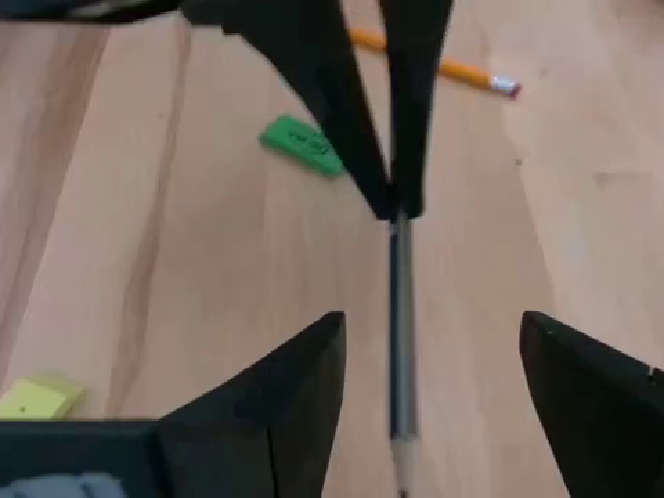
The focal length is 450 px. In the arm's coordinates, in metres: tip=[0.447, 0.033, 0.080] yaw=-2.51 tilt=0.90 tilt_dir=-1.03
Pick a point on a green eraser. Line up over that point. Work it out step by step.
Green eraser: pixel (302, 143)
Going straight down, the gripper lands at: (391, 404)
Gap right in the image ~ -0.050 m
Gap up in the image ~ 0.133 m
Image right, in the arm's axes = (cos(yaw), sin(yaw)) = (cos(-2.51), sin(-2.51)) = (-0.807, -0.590)
Image up, in the arm's axes = (-sin(yaw), cos(yaw)) = (0.590, -0.807)
Move = gap right * image right + gap up * image up = -0.050 * (-0.807, -0.590) + 0.133 * (0.590, -0.807) = (0.119, -0.078) m
Target = tip + move = (0.447, 0.033) + (0.119, -0.078) = (0.566, -0.045) m
Length of the move = sqrt(0.119**2 + (-0.078)**2) = 0.142 m
Lined up before moving (within 0.02 m)? 0.142 >= 0.02, so no
